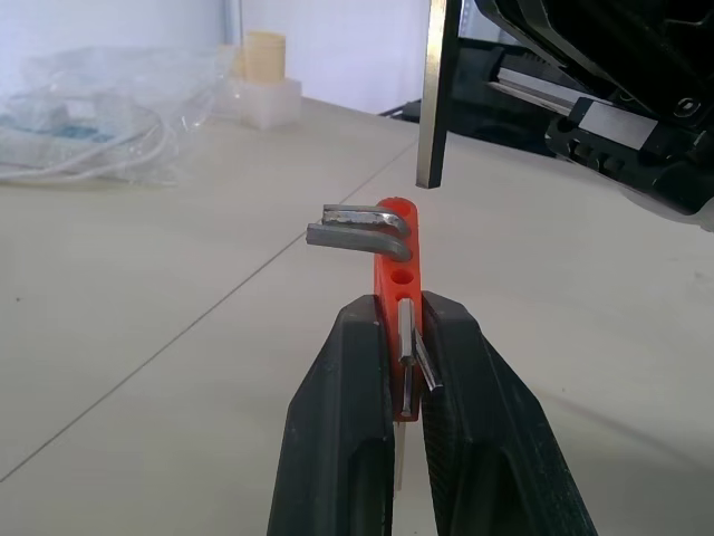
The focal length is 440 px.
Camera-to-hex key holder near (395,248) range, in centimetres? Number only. 8.5
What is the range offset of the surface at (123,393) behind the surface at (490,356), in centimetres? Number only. 17.6
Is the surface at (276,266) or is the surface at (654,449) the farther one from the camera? surface at (276,266)
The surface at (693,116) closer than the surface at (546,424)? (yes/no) no
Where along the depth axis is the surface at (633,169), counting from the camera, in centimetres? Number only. 10.8
